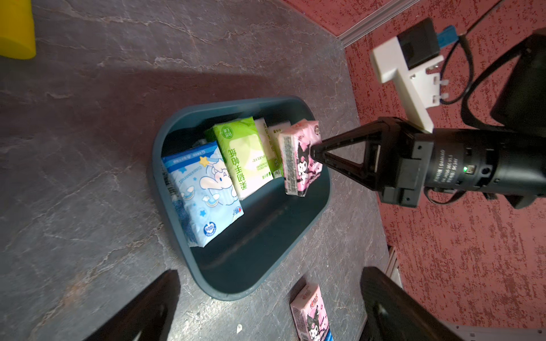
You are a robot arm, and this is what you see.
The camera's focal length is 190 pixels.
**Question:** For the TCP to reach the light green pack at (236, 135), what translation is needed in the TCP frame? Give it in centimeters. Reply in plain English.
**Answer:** Roughly 3.5 centimeters left, 2.8 centimeters up and 12.7 centimeters forward.

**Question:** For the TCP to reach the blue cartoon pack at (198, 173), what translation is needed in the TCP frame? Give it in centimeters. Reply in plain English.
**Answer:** Roughly 6.0 centimeters left, 1.3 centimeters up and 7.8 centimeters forward.

